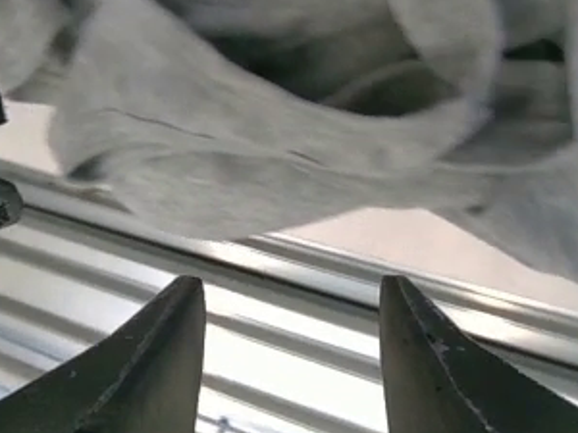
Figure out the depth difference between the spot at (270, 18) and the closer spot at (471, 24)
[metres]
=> 0.053 m
